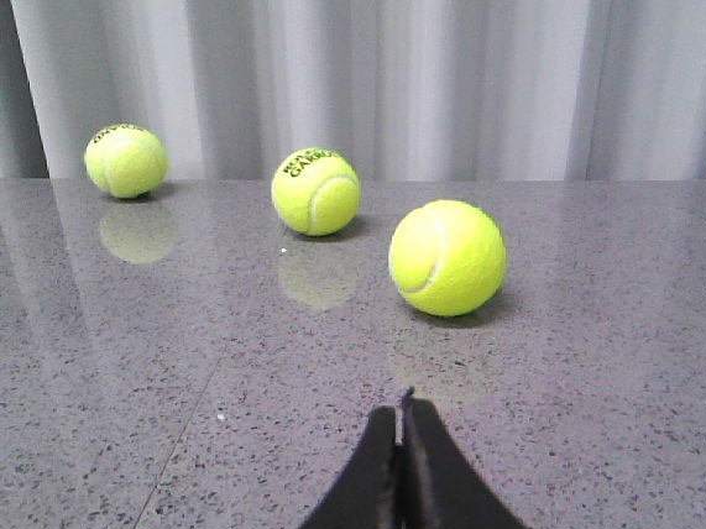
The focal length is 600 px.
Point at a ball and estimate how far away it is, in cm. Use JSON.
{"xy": [446, 258], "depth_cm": 31.2}
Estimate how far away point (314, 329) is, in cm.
34.0
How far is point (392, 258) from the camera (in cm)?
33.9
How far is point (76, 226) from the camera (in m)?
0.533
